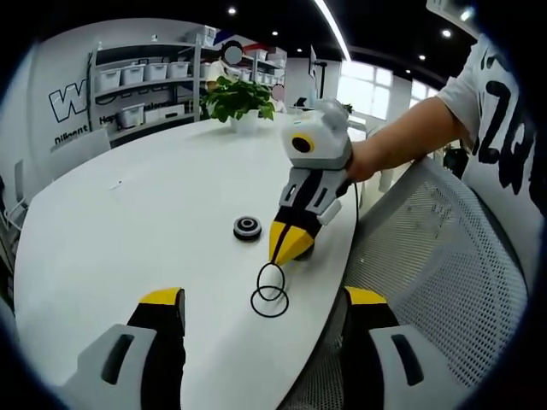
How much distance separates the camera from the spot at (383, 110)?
around 384.4 cm
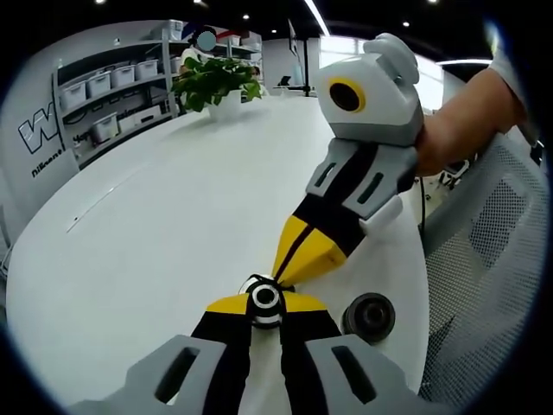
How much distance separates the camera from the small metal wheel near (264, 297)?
around 12.5 cm
